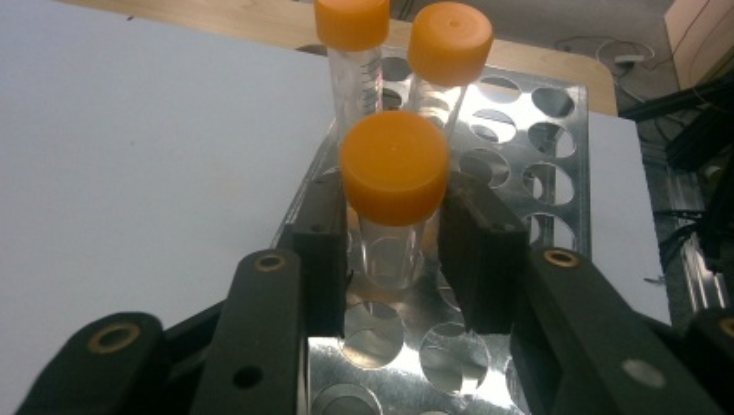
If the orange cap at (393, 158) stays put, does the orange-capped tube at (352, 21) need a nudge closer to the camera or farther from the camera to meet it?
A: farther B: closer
B
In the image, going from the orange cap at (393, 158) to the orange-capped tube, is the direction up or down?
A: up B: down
A
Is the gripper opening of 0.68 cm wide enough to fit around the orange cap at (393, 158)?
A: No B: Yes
A
